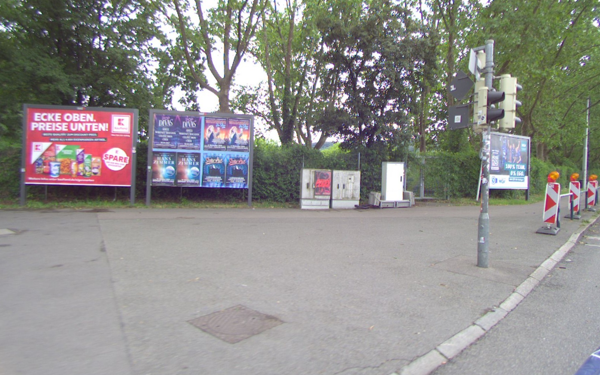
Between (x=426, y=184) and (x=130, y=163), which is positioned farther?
(x=426, y=184)

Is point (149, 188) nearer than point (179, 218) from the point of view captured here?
No

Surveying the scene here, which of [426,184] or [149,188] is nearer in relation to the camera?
[149,188]

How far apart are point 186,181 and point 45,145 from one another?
4.98 meters

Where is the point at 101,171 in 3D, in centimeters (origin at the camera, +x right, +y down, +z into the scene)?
(-713, -57, 1345)

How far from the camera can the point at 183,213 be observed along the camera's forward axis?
11617 millimetres

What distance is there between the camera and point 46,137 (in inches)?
522

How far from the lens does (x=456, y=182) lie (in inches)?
734

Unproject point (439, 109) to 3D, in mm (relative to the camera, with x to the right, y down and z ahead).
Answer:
(16394, -8800, 43126)

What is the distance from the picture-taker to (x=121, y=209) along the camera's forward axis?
12.7 metres

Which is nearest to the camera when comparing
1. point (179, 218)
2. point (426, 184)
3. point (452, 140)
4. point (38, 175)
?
point (179, 218)

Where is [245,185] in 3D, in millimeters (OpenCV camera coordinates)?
(-2061, -63, 14226)

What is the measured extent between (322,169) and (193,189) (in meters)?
5.40

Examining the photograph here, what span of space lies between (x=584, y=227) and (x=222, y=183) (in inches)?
452

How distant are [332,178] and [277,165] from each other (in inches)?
108

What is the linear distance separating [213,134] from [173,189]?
9.94ft

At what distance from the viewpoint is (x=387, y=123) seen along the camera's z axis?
15.6 m

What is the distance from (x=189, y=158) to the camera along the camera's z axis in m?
13.8

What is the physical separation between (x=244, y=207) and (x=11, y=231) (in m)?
6.85

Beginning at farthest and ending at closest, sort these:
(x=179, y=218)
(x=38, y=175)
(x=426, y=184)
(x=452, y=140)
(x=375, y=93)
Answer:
(x=452, y=140), (x=426, y=184), (x=375, y=93), (x=38, y=175), (x=179, y=218)

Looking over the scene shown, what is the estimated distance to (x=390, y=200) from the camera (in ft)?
47.6

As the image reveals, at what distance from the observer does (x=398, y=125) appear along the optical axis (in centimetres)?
1566

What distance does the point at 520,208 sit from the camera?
593 inches
